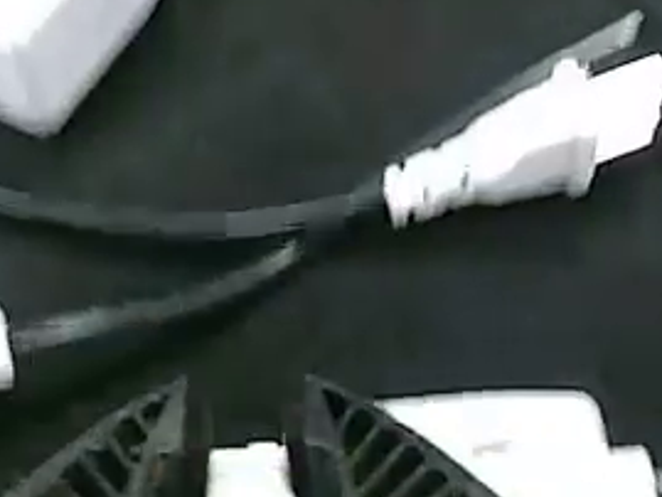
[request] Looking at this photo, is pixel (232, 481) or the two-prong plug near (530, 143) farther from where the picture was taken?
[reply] The two-prong plug near (530, 143).
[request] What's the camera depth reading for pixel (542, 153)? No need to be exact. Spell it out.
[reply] Eight inches.
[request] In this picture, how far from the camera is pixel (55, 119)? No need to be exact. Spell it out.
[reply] Eight inches.
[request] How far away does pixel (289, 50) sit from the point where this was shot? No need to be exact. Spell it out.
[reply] Nine inches.
